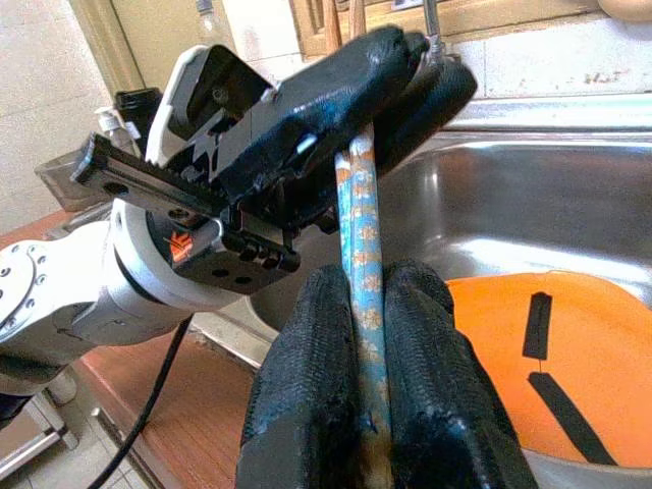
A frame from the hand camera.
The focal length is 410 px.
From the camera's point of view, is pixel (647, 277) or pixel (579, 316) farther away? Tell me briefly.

pixel (647, 277)

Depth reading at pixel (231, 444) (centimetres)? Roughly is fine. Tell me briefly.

The camera is 22 centimeters from pixel (231, 444).

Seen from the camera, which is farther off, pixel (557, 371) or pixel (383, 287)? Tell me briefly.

Farther: pixel (557, 371)

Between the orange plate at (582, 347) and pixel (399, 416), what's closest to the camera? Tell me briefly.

Pixel (399, 416) sits closer.

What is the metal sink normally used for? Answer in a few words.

Washing dishes

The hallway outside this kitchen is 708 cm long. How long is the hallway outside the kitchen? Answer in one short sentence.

The hallway is 708 cm long.

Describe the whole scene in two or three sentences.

A robot arm with a black gripper is reaching over a kitchen counter beside a metal sink. A patterned blue strip runs between its gripper and the black fingers in the foreground. An orange item with black tape on it sits in the sink, and there are bottles in the background.

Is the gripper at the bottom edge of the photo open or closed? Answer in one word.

Closed

